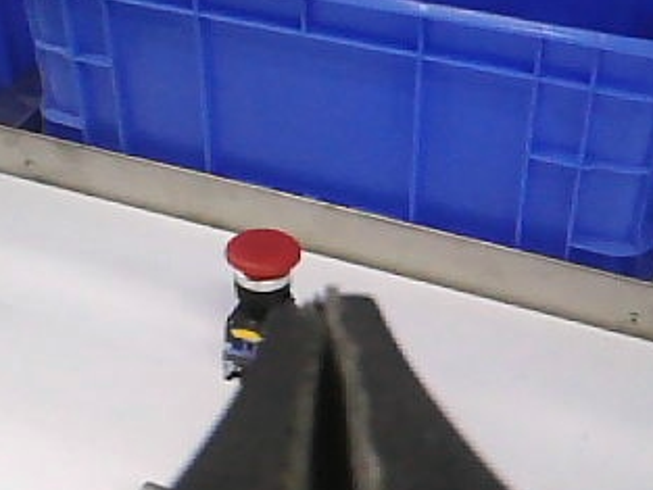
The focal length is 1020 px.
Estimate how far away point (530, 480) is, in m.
0.48
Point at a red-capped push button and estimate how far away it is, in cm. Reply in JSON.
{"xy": [263, 255], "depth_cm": 50.9}
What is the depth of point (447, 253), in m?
0.61
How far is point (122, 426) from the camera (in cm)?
50.3
